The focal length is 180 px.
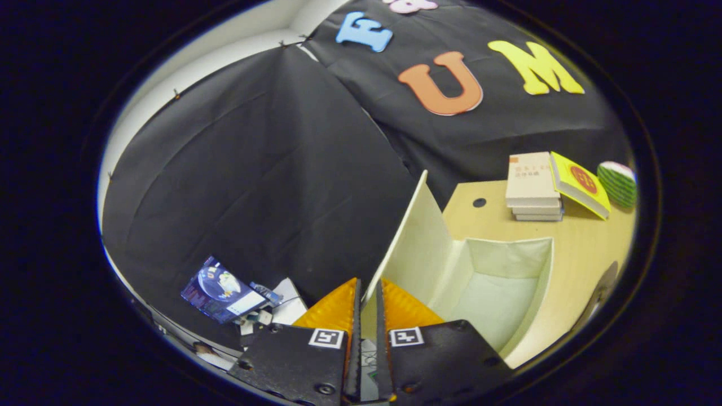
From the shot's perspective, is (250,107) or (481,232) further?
(250,107)

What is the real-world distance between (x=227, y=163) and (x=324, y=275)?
0.858 metres

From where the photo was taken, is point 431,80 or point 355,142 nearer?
point 431,80

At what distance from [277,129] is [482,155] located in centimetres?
93.5

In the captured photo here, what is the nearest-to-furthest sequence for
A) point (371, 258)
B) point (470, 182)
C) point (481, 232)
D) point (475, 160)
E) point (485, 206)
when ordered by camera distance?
point (481, 232), point (485, 206), point (475, 160), point (470, 182), point (371, 258)

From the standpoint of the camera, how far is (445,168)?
847mm

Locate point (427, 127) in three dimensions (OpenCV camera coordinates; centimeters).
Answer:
(27.6, -40.7, 71.8)

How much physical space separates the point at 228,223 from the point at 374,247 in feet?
2.642

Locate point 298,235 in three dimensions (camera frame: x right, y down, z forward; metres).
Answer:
(-0.352, 0.181, 0.883)

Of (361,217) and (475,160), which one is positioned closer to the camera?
(475,160)

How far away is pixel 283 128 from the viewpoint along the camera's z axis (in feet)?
2.315

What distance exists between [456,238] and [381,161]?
0.556 metres

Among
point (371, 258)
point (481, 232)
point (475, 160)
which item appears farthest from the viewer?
point (371, 258)

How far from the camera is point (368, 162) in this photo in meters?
0.870

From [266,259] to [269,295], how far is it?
0.811 feet

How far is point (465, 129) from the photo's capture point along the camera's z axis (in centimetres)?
61.6

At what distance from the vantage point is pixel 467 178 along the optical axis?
79.5cm

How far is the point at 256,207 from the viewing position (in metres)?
0.766

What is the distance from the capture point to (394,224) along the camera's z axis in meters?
0.983

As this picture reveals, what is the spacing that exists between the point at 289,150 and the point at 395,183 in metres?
0.561

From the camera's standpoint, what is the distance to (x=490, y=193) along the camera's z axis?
0.625 m

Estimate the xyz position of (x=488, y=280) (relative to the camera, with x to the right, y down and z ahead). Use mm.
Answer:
(308, 217, 340)

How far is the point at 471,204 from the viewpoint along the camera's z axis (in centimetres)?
64.9
